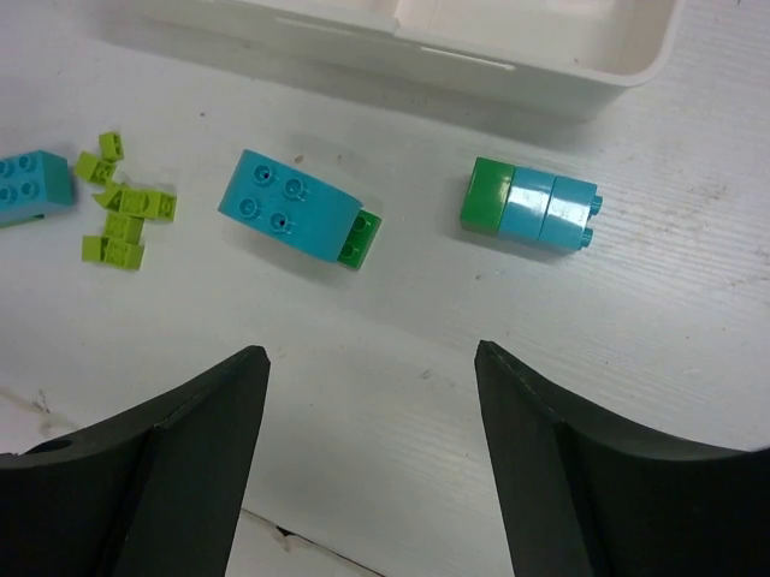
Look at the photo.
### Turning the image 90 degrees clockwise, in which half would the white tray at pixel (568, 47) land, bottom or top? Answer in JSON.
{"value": "bottom"}

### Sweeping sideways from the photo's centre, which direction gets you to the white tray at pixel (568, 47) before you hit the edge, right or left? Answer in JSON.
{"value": "right"}

